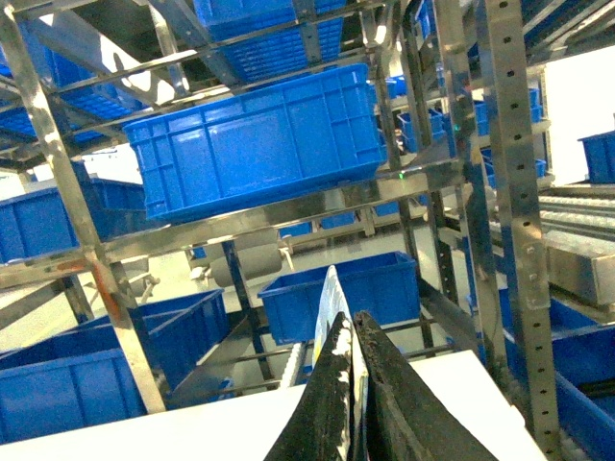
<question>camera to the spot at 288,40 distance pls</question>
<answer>35 inches</answer>
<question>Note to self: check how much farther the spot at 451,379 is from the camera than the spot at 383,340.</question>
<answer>22 inches</answer>
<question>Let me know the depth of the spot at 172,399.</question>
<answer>30 inches</answer>
